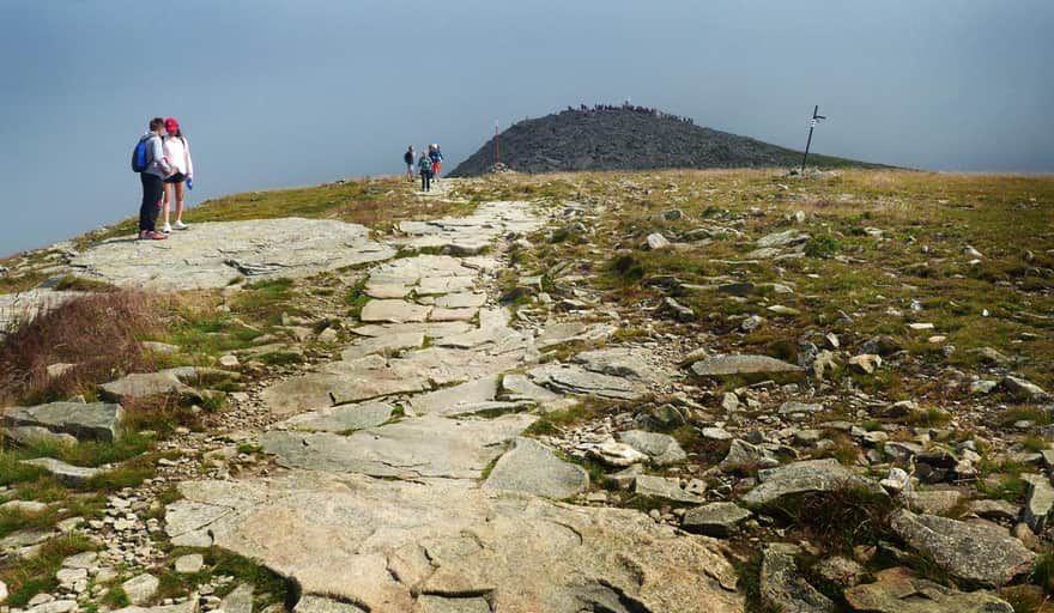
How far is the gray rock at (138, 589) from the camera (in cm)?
495.3
